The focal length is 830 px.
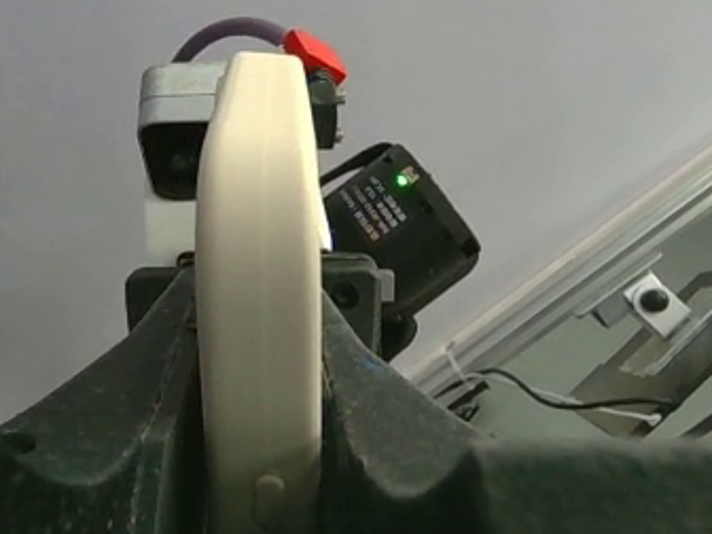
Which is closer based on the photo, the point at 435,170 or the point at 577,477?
the point at 577,477

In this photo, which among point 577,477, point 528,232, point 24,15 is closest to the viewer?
point 577,477

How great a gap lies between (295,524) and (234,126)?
4.3 centimetres

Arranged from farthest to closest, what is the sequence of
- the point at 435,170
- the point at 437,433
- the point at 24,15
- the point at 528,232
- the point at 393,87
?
1. the point at 528,232
2. the point at 435,170
3. the point at 393,87
4. the point at 24,15
5. the point at 437,433

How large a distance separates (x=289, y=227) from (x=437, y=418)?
2.4 centimetres

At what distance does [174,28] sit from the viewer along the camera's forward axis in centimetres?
60.1

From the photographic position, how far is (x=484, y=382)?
0.836 m

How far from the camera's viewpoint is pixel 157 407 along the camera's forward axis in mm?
85

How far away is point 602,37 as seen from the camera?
2.381 ft

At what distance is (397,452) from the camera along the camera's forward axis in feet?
0.246

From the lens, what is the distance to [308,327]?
0.085 m

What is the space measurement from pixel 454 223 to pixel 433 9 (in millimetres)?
379

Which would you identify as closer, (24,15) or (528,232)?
(24,15)

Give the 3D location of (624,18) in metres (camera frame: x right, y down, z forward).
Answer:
(0.229, -0.214, 0.722)

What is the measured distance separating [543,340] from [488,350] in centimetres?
8.3

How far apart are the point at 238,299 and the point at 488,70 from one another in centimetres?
65.9

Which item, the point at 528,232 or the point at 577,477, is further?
the point at 528,232

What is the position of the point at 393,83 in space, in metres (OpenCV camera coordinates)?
(0.030, -0.152, 0.685)

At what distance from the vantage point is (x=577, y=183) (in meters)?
0.804

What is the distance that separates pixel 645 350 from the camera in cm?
85.0

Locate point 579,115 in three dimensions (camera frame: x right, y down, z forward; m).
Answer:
(0.200, -0.137, 0.763)

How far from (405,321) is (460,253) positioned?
0.045 metres

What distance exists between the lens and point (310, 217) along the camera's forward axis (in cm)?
8.6
